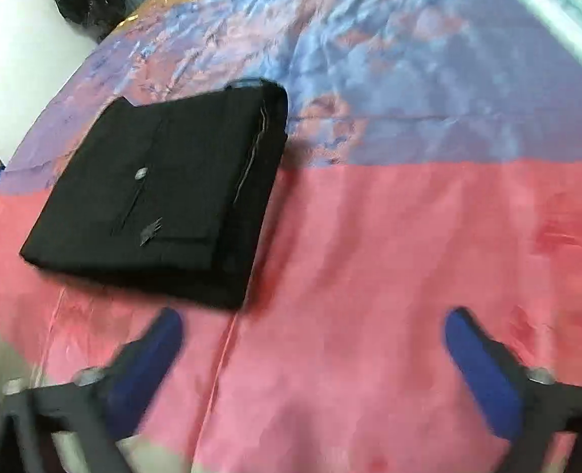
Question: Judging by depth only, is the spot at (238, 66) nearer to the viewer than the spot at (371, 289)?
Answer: no

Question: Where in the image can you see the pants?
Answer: (166, 196)

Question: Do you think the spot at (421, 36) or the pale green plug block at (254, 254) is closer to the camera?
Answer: not in frame

